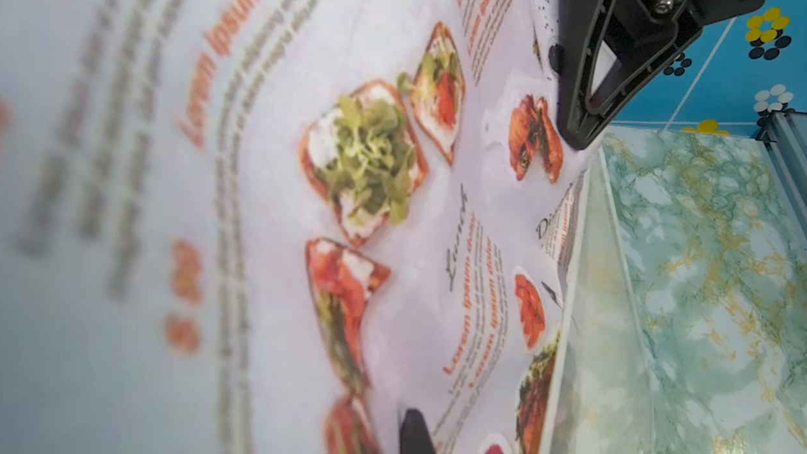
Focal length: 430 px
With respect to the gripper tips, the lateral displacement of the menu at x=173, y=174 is 2.8 centimetres left.
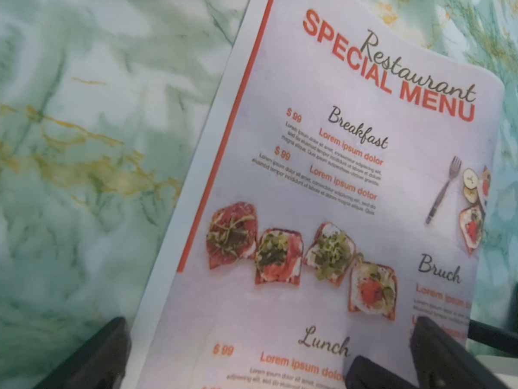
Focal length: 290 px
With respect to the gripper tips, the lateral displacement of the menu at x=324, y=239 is 3.0 centimetres right.
